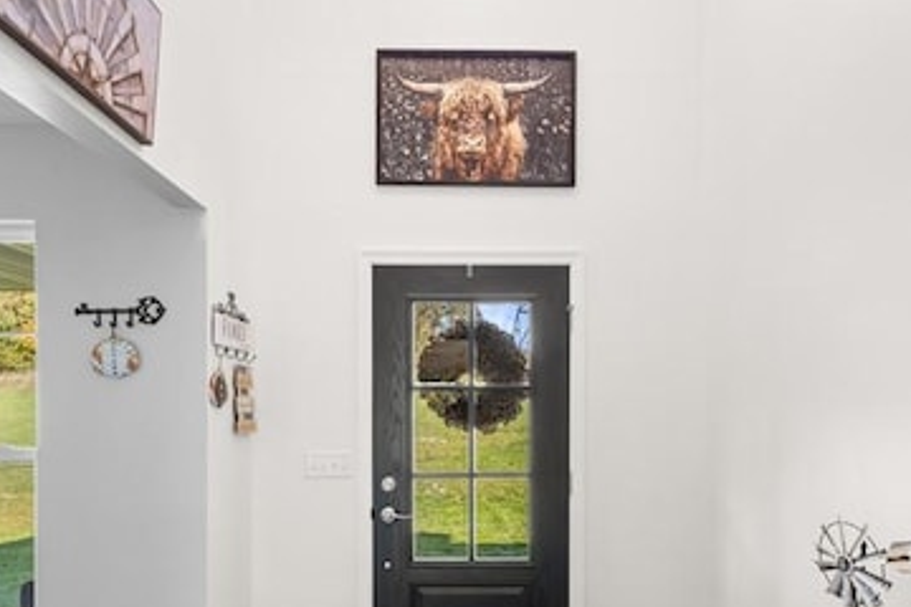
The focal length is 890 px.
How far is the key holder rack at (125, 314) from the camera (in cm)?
332.2
